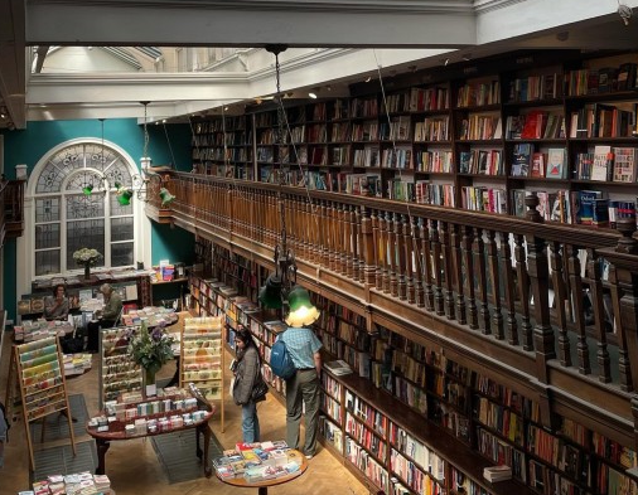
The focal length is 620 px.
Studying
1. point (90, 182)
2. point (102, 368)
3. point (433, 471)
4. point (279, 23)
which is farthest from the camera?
point (90, 182)

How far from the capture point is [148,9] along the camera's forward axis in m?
3.19

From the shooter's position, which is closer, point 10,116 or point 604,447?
point 604,447

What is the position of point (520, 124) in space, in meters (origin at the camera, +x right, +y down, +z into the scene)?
(1.63, -1.00, 5.03)

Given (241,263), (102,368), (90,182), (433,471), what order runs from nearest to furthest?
1. (433,471)
2. (102,368)
3. (241,263)
4. (90,182)

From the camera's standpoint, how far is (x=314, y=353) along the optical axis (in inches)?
280

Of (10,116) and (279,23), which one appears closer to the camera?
(279,23)

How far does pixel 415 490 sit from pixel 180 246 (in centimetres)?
1080

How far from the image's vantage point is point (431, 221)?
12.7ft

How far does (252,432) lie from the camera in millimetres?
7368

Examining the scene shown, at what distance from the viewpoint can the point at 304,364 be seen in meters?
7.05

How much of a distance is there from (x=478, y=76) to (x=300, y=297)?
2.54 meters

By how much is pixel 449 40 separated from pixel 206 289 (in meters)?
10.1

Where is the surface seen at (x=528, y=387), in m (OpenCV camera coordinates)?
(1.06, 0.71, 3.12)

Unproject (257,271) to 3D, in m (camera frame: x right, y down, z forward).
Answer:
(-1.04, 0.41, 10.62)

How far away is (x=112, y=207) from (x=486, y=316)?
504 inches

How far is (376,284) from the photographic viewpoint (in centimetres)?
478

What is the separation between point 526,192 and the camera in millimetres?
5047

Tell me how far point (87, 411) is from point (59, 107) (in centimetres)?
579

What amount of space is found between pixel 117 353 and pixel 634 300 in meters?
7.21

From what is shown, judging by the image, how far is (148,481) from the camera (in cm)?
688

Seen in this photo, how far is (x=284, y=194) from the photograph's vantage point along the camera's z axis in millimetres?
6360

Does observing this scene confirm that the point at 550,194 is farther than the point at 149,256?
No
